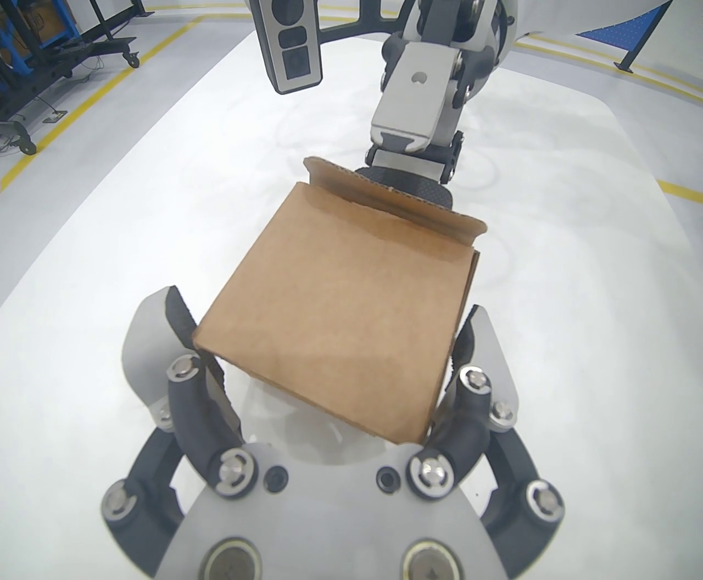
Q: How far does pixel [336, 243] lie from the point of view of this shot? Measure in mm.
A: The depth is 107 mm.
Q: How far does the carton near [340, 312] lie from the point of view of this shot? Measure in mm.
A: The depth is 93 mm.
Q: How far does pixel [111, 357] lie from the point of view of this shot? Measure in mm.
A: The depth is 156 mm.
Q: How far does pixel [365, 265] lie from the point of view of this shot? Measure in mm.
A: The depth is 103 mm.
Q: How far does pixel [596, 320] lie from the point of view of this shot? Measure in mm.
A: The depth is 188 mm.
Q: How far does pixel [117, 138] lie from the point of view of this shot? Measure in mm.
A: The depth is 1275 mm.
